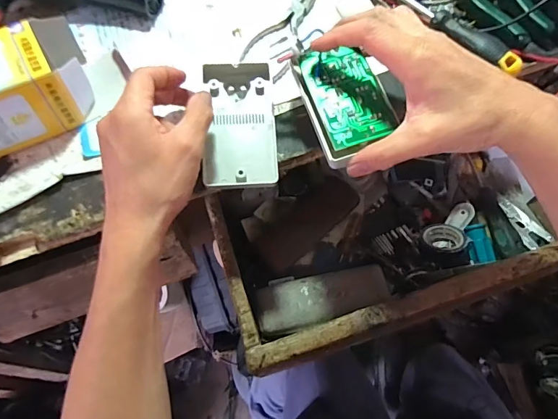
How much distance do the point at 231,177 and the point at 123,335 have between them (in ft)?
0.502

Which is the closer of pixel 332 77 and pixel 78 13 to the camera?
pixel 332 77

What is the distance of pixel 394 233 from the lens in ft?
1.731

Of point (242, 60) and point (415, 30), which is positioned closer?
point (415, 30)

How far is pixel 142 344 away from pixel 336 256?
0.901 feet

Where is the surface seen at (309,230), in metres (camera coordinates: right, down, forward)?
(0.039, 0.026, 0.517)

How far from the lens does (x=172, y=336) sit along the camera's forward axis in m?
0.916

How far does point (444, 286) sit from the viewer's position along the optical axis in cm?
39.2

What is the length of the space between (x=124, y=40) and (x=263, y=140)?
198mm

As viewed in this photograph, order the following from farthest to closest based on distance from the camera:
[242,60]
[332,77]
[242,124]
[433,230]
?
[433,230]
[242,60]
[242,124]
[332,77]

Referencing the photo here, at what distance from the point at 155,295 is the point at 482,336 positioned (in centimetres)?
93.0

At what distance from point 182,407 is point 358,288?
758 millimetres

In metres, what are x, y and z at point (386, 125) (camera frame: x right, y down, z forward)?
(0.085, -0.067, 0.324)

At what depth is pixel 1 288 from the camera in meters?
0.400

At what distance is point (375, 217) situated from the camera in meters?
0.530

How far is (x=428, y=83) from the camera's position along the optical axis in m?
0.286

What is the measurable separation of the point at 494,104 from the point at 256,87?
0.199 metres

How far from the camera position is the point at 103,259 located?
298 mm

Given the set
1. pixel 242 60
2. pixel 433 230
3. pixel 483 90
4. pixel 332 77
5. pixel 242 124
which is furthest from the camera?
pixel 433 230

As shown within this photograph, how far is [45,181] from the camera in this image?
353 millimetres

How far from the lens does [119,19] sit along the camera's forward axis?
0.443m

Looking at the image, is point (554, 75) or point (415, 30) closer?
point (415, 30)

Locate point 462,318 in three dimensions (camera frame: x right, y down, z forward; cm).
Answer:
(45.5, 27.1, 101.5)
